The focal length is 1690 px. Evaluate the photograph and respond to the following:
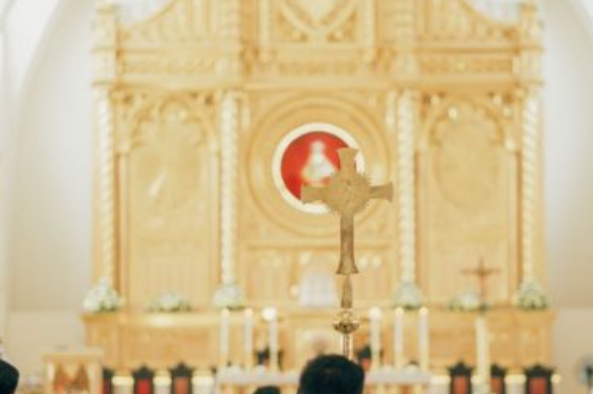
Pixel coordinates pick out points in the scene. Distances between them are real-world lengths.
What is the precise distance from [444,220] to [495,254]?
900mm

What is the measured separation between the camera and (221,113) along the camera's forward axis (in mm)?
24504

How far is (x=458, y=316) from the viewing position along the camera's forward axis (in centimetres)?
2363

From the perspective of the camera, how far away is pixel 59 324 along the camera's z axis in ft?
82.1

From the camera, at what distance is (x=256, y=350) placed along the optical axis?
76.2 ft

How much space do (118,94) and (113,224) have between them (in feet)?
6.18

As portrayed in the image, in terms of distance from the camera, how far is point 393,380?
20.4 meters

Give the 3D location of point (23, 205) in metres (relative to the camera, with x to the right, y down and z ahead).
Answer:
(-4.16, 0.14, 25.91)

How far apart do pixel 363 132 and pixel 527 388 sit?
4.48 meters

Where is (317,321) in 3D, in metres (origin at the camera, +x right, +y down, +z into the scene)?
(0.29, 1.73, 23.41)

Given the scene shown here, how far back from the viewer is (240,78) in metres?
24.4

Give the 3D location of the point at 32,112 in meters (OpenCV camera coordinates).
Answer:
(-4.02, -1.29, 26.01)

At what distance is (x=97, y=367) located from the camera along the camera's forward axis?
2113 centimetres

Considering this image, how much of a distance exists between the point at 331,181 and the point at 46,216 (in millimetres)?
17128

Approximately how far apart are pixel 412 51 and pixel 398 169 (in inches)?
66.8

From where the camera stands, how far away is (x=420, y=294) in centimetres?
2339

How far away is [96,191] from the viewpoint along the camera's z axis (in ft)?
80.6

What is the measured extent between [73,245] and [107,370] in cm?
332
